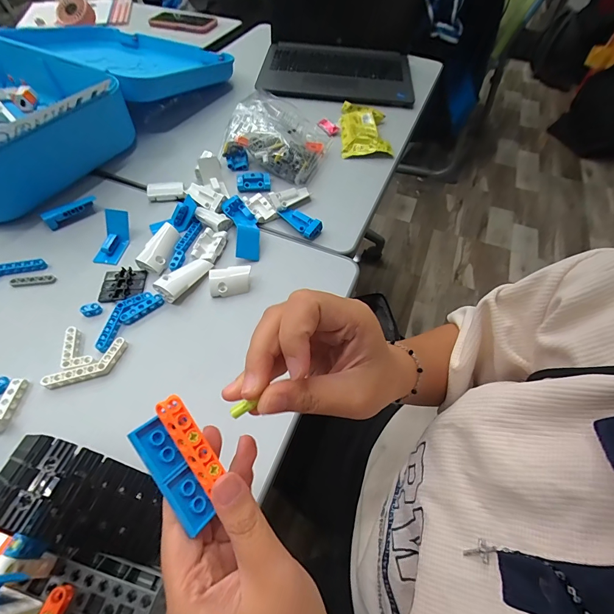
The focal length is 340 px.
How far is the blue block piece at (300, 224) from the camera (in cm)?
48.3
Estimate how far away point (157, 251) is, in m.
0.425
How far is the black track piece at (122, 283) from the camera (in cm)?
41.2
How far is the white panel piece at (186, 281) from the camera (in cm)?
41.1
